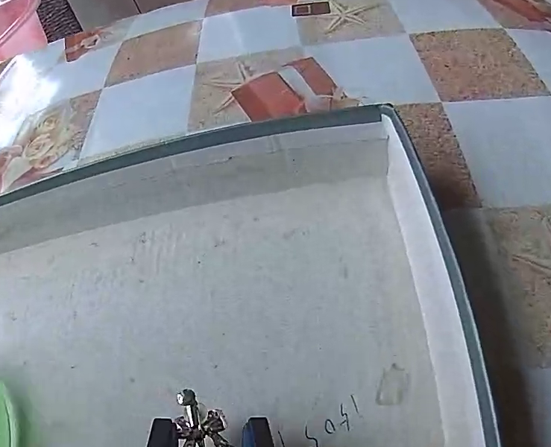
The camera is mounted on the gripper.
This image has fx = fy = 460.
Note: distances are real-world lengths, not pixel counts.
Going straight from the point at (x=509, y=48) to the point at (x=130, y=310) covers 9.7 inches.
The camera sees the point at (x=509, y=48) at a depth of 9.0 inches.
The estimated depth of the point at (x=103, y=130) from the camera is 9.8 inches.
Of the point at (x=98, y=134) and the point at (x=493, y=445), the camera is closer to the point at (x=493, y=445).
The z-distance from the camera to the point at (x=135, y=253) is 7.2 inches.
